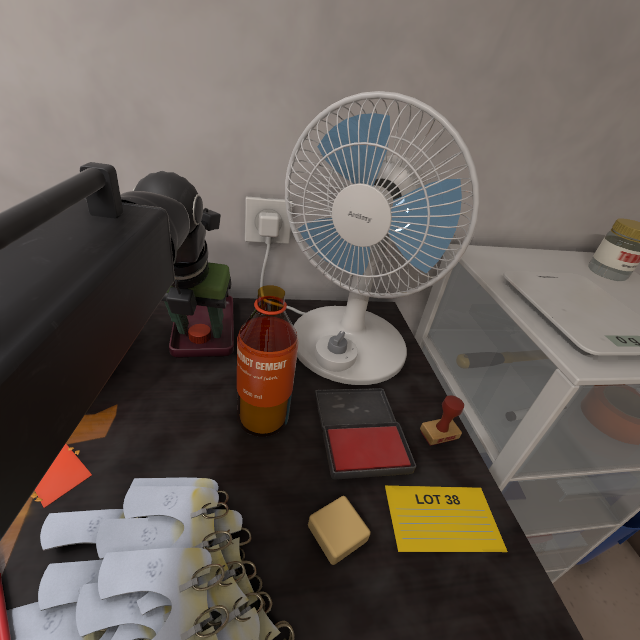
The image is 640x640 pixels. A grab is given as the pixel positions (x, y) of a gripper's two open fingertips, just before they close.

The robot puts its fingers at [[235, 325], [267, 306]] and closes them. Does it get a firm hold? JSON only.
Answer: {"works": true}

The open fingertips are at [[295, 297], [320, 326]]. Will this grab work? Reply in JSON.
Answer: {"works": false, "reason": "misses"}

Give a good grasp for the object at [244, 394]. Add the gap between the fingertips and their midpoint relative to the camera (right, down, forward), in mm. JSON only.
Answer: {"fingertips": [[233, 314], [304, 322]], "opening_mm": 80, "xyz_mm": [-57, -1, 428]}

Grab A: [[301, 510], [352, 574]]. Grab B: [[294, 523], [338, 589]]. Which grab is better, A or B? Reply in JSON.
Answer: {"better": "A", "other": "slips"}

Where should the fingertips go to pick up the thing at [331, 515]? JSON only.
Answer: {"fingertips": [[310, 550], [363, 514]]}

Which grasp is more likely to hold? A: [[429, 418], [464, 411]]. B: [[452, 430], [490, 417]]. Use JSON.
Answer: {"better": "A", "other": "slips"}

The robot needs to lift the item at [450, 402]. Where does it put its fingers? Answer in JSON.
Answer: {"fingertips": [[432, 416], [463, 415]]}

